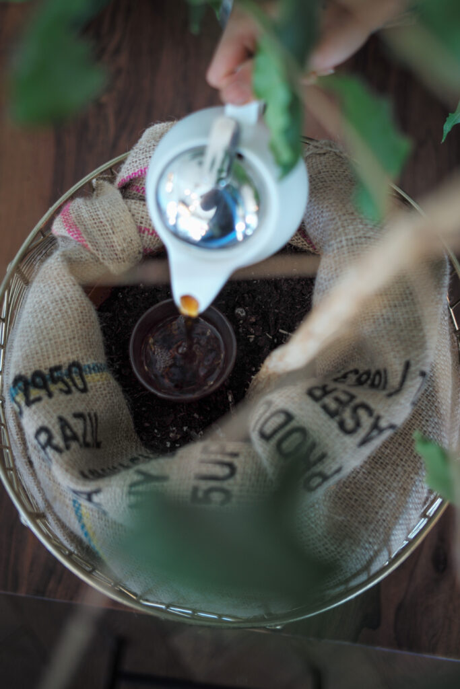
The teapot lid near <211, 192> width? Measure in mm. 80 millimetres
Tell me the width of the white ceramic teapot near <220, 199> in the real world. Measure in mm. 123 millimetres
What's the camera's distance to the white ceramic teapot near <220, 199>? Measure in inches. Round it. 26 inches
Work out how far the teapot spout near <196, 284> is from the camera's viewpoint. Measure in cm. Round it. 72 centimetres
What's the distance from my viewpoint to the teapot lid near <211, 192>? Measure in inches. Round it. 26 inches
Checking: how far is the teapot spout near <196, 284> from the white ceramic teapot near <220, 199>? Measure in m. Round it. 0.08 metres
